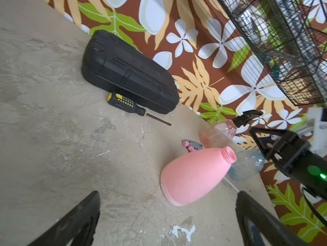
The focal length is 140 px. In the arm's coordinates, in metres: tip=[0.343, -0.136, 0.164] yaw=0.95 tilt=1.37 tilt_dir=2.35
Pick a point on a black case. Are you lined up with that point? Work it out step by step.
Black case: at (130, 72)
Going straight down, the gripper lands at: (91, 238)
Error right in the picture ~ -0.048 m (measured in the arm's xy plane; from this camera angle, the point appears right of the landing spot)
Error up in the picture ~ 0.255 m
Picture right, in the arm's axes = (cos(yaw), sin(yaw)) = (cos(0.95), sin(0.95)) = (0.582, 0.813)
Picture up, in the arm's axes = (-sin(yaw), cos(yaw)) = (-0.813, 0.582)
Move = error right * picture right + error up * picture up = -0.048 * (0.582, 0.813) + 0.255 * (-0.813, 0.582) = (-0.235, 0.109) m
New position = tip + move = (0.343, -0.136) + (-0.235, 0.109) = (0.108, -0.027) m
Length of the move = sqrt((-0.235)**2 + 0.109**2) = 0.259 m
Lined up (within 0.02 m)? 0.259 >= 0.02, so no
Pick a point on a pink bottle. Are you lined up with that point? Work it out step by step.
Pink bottle: at (194, 175)
Going straight down, the gripper lands at: (91, 238)
Error right in the picture ~ 0.111 m
Error up in the picture ~ 0.082 m
Picture right, in the arm's axes = (cos(yaw), sin(yaw)) = (cos(0.95), sin(0.95)) = (0.582, 0.813)
Picture up, in the arm's axes = (-sin(yaw), cos(yaw)) = (-0.813, 0.582)
Move = error right * picture right + error up * picture up = 0.111 * (0.582, 0.813) + 0.082 * (-0.813, 0.582) = (-0.002, 0.138) m
New position = tip + move = (0.343, -0.136) + (-0.002, 0.138) = (0.341, 0.002) m
Length of the move = sqrt((-0.002)**2 + 0.138**2) = 0.138 m
Lined up (within 0.02 m)? 0.138 >= 0.02, so no
